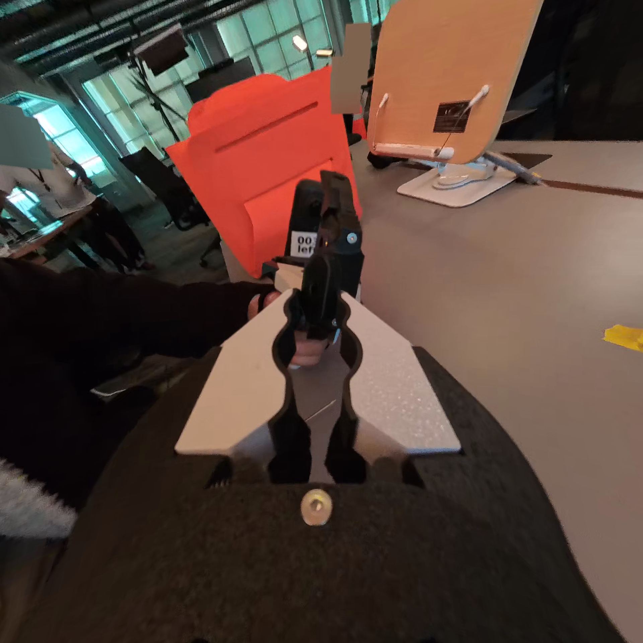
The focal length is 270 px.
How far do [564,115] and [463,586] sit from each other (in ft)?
3.845

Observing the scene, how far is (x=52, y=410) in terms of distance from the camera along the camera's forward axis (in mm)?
279

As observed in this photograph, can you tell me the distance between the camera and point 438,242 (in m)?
0.463

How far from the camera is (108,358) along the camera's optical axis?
37.3cm

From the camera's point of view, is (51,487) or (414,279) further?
(414,279)

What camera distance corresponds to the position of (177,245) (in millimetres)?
3663

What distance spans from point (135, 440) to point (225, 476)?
0.95 inches

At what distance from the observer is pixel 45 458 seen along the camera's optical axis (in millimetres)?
256

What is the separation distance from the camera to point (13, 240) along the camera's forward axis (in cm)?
224.6

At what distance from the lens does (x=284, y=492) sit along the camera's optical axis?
0.170ft

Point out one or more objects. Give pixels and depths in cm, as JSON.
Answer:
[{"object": "grey table", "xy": [487, 313], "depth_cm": 32.6}]

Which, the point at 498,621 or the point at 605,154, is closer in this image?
the point at 498,621

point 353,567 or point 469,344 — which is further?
point 469,344

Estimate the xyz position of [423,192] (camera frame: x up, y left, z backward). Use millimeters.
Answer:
(294, -232, -613)

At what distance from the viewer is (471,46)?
0.385 meters

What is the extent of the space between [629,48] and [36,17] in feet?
22.660

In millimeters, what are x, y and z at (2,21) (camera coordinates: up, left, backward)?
(4135, 4389, -3716)

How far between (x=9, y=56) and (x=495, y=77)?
7.439 m
